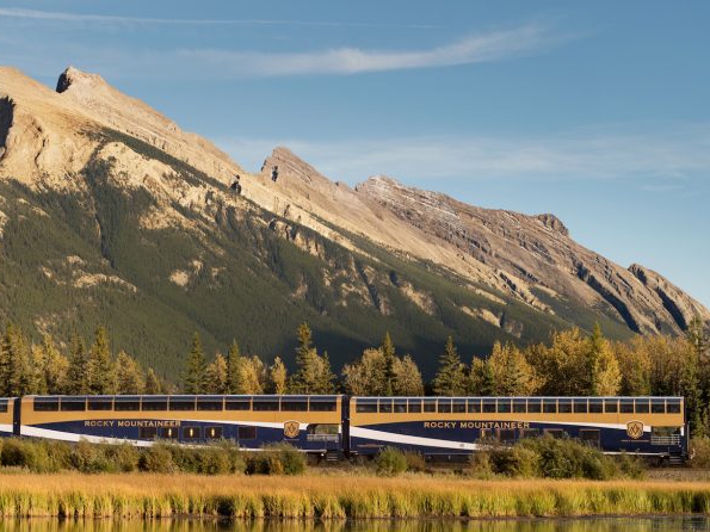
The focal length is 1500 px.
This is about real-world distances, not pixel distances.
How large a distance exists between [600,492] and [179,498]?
67.5 feet

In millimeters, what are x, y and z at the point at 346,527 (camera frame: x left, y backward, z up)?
(360, -63748, -11125)

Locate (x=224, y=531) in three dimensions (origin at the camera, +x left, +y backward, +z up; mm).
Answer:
(5392, -61964, -11022)

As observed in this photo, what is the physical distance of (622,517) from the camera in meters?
71.2

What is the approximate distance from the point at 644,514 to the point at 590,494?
2766mm

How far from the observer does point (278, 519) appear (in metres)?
66.5

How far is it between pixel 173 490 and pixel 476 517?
13817 mm

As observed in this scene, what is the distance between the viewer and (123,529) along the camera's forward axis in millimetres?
61399

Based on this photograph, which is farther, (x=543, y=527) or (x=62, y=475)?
(x=62, y=475)

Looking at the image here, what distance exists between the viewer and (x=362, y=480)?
76075mm

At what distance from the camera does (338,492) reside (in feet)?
222

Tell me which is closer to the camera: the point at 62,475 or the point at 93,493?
the point at 93,493

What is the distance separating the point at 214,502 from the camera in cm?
6847

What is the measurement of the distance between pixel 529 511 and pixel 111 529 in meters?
19.7

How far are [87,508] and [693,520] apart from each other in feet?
89.6

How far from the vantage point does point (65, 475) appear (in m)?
78.4

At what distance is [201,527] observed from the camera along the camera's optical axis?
63.3 meters

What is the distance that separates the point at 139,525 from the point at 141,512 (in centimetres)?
244

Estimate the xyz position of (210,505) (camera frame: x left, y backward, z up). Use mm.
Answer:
(6623, -68520, -10990)

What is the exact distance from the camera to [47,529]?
60.9m
